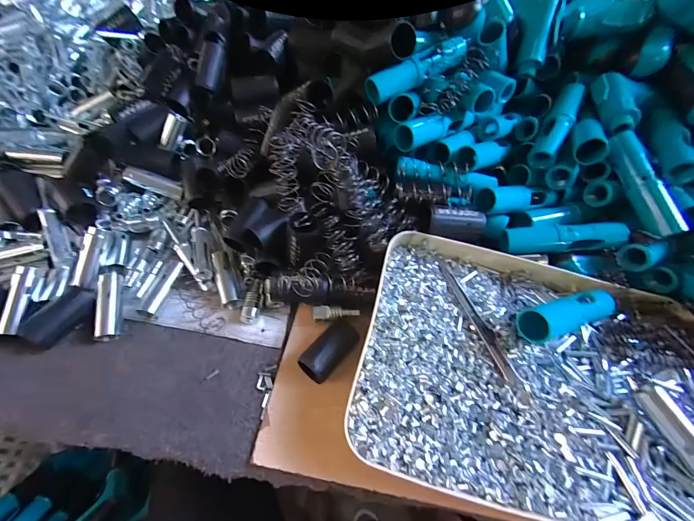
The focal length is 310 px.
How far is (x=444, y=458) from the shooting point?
0.783ft

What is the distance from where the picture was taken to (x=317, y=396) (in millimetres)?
309

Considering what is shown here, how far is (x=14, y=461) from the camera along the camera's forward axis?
63.3 cm

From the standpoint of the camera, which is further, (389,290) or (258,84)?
(258,84)

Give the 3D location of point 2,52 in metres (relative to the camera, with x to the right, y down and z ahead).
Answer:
(-0.573, -0.345, 0.513)

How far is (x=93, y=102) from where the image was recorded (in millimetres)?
486

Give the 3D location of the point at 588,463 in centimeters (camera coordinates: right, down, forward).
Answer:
(19.4, 16.3, 24.7)

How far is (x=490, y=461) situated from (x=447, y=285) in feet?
0.51

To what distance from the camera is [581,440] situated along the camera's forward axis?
0.827 feet

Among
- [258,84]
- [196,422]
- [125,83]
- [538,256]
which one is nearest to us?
[196,422]

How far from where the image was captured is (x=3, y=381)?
30.1 centimetres

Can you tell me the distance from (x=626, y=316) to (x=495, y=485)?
0.745 feet

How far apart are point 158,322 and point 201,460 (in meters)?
0.15

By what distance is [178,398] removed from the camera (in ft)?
0.98

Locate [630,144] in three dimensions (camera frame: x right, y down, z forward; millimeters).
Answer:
(314, -128, 341)

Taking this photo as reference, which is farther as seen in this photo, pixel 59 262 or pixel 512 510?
pixel 59 262

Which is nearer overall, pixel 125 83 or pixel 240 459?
pixel 240 459

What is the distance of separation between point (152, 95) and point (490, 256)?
1.650 feet

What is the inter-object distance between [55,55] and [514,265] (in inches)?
30.41

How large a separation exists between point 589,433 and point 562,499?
0.200ft

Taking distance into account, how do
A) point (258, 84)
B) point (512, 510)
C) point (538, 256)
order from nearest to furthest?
point (512, 510) < point (538, 256) < point (258, 84)

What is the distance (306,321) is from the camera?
0.35 metres

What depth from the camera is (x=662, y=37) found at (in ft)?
1.22
